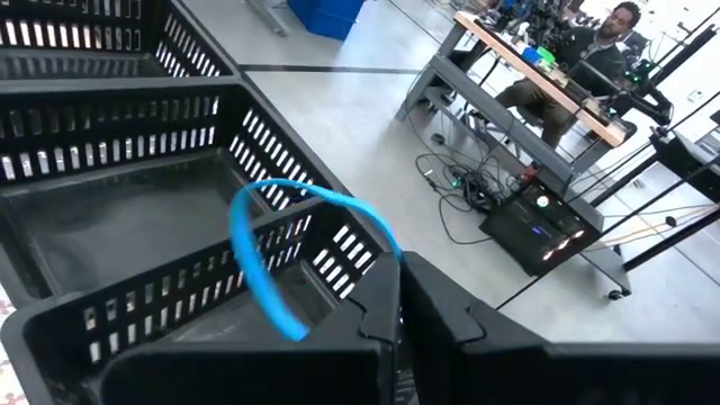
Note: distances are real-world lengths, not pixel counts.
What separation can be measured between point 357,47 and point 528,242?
2.222 m

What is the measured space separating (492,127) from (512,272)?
1152 mm

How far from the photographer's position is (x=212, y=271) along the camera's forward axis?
171 millimetres

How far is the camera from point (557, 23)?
2354 mm

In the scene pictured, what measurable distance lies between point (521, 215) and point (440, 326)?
2.363 meters

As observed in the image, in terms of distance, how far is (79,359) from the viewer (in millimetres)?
138

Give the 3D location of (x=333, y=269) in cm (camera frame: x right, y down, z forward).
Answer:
(-1.8, 4.1, 22.8)

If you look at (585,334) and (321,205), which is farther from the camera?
(585,334)

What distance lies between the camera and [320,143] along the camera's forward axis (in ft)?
6.848

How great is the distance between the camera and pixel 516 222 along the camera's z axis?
2244mm

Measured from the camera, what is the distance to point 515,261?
225.0cm

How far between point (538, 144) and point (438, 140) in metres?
0.789

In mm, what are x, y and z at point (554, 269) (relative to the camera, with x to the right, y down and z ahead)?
(1280, 431, 2400)

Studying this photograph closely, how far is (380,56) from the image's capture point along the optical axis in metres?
3.398

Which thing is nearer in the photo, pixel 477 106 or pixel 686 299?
pixel 477 106

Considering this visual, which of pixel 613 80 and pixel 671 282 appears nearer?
pixel 613 80

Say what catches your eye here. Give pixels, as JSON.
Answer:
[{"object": "blue rubber band", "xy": [281, 259]}]

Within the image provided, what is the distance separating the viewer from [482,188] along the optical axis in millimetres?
2609
